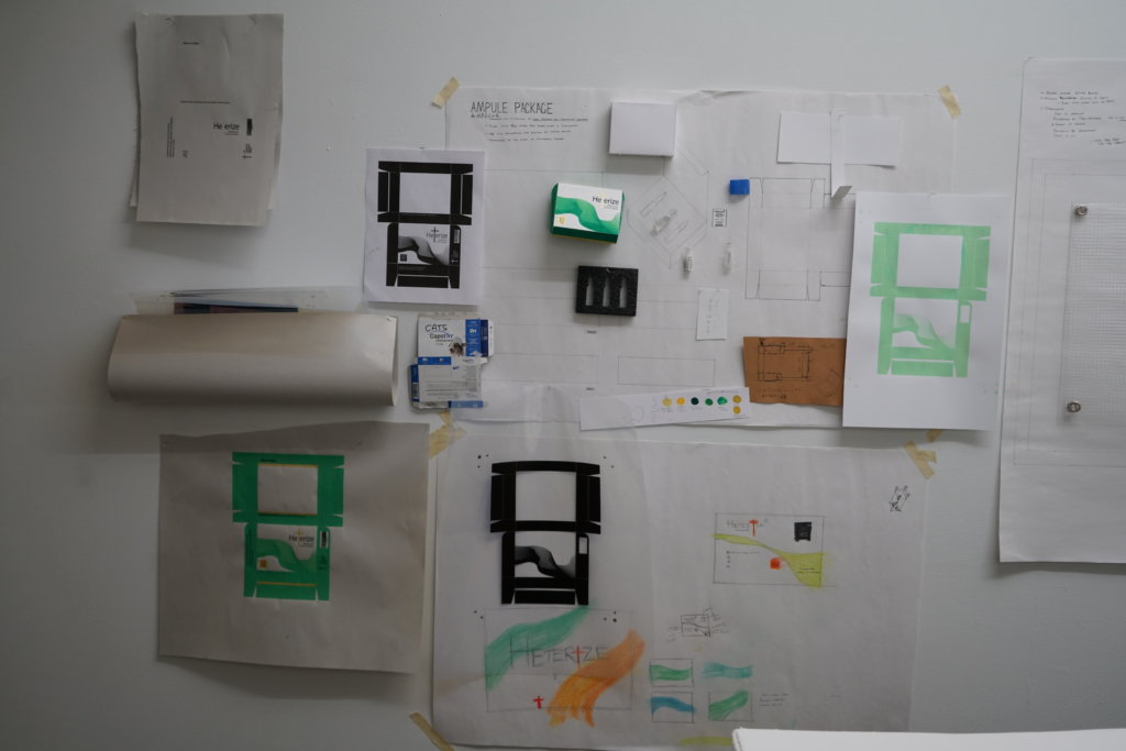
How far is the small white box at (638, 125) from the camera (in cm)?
185.7
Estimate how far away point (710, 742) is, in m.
1.977
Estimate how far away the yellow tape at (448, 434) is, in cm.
193.3
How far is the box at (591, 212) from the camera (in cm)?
185.2
